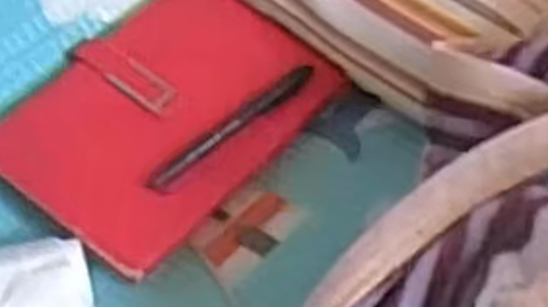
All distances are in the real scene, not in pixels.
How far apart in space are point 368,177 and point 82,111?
0.191 metres

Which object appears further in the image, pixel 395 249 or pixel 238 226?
pixel 238 226

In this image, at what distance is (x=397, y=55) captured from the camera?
82.6cm

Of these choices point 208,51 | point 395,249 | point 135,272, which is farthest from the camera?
point 208,51

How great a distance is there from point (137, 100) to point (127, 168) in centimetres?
5.0

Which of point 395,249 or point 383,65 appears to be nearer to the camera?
point 395,249

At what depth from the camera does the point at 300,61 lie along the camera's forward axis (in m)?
0.857

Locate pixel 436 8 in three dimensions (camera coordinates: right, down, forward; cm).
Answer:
(10.8, -9.7, 82.4)

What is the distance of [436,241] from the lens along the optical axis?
2.202 ft

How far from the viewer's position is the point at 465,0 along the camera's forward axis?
818mm

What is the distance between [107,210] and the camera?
80.0 centimetres

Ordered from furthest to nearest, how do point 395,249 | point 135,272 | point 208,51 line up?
point 208,51 → point 135,272 → point 395,249

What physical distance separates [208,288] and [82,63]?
187mm

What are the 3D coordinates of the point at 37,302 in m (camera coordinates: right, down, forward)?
(-0.139, 0.088, 0.762)

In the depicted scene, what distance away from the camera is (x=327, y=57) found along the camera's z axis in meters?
0.861

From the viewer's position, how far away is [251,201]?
2.684 ft

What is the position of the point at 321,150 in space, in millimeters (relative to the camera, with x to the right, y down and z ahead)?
(32, -2, 841)

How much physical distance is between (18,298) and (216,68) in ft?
0.664

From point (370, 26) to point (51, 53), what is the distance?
224 millimetres

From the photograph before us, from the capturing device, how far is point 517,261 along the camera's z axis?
65.8 centimetres

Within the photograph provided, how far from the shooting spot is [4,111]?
861 mm

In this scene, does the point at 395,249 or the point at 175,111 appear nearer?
the point at 395,249

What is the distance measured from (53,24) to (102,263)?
0.188 metres
